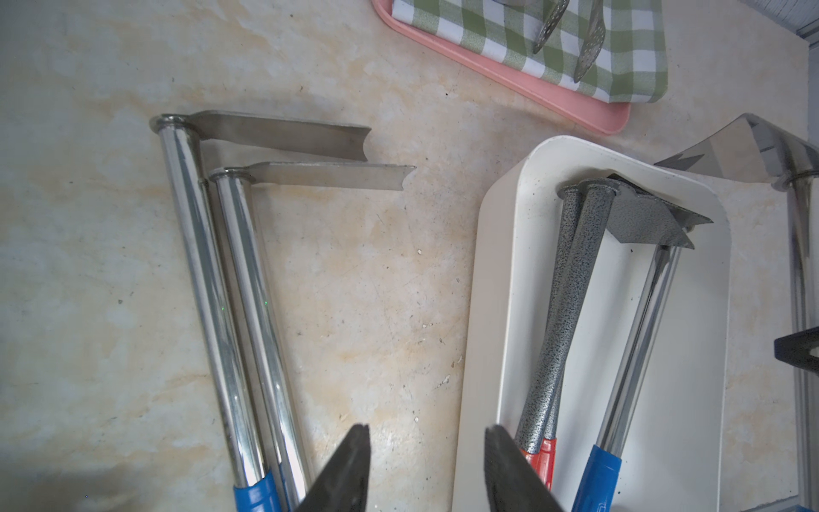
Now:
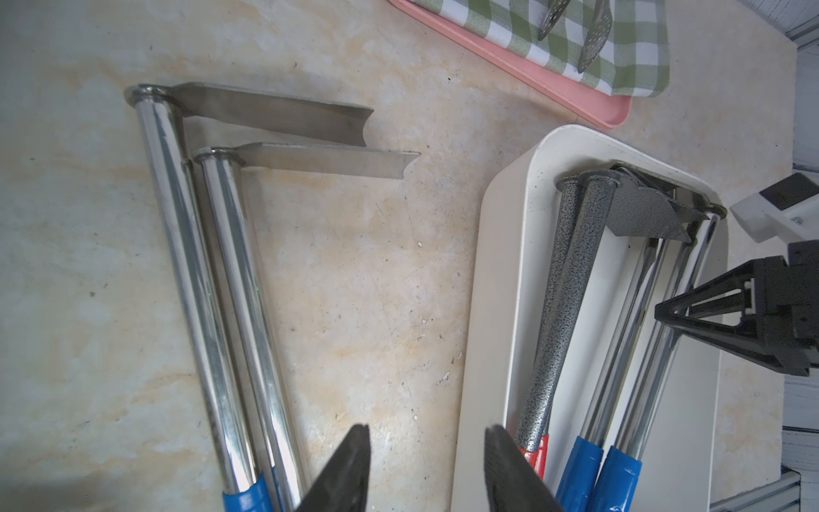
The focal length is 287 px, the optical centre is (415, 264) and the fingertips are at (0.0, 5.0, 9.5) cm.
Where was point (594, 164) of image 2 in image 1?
[592, 173]
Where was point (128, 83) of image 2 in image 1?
[153, 113]
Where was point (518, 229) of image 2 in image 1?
[510, 236]
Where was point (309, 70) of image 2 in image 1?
[314, 92]
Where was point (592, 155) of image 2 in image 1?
[587, 164]
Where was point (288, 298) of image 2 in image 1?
[295, 304]
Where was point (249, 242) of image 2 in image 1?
[259, 253]
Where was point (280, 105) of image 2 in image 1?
[288, 127]
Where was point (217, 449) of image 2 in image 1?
[229, 446]
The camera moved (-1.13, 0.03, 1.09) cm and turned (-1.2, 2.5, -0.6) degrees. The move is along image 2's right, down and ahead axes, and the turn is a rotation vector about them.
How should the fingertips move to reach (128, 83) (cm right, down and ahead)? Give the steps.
Match in image 1: (153, 113)
Lens distortion: small, but non-square pixels can throw off triangulation
Depth ≈ 18.4 cm
Right of the camera ≈ -18.5 cm
Down from the camera ≈ -10.9 cm
From the fingertips = (right, down, depth) − fingertips = (-18.5, -10.9, 18.4) − (0.0, 5.0, 9.5) = (-18.5, -15.9, 8.9) cm
Would the fingertips close on that exact spot? no
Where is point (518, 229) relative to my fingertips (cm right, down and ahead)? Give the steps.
Match in image 1: (510, 236)
Lens distortion: small
Corrected for the turn = (510, 236) rotated by (1.2, -2.5, 0.6) degrees = (497, 231)
Parallax in x = 497 − 518 = -21 px
Pixels from centre = 497 − 415 = 82 px
Depth = (focal length × move right − pixels from centre × move ahead) / parallax = (287 × (-1.13) − 82 × 1.09) / (-21) = (-324.31 − 89.38) / (-21) = -413.69 / (-21) = 19.7 cm
Right of the camera = (x − centre x) × depth / focal length = (518 − 415) × 19.7 / 287 = 7.1 cm
Down from the camera = (y − centre y) × depth / focal length = (229 − 264) × 19.7 / 287 = -2.4 cm
From the fingertips = (right, down, depth) − fingertips = (7.1, -2.4, 19.7) − (0.0, 5.0, 9.5) = (7.1, -7.4, 10.2) cm
Would the fingertips close on that exact spot? no
